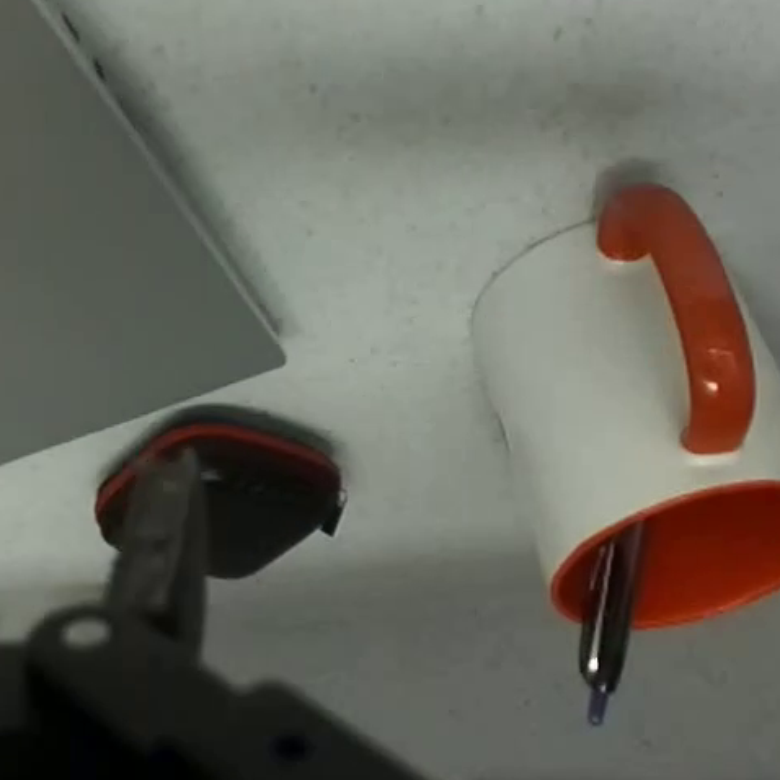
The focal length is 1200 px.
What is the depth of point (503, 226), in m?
0.357
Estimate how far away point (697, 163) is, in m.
0.347
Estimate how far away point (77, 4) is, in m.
0.275
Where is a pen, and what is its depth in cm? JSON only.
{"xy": [609, 612], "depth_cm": 34.7}
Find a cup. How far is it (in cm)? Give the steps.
Location: (591, 374)
Edges: (542, 241), (727, 611)
Apparent size = √((727 − 542)² + (611 − 241)²) = 414 px
True size ≈ 12.5 cm
Distance from the camera = focal length × true size ÷ apparent size = 1200 × 12.5 ÷ 414 = 36.2 cm
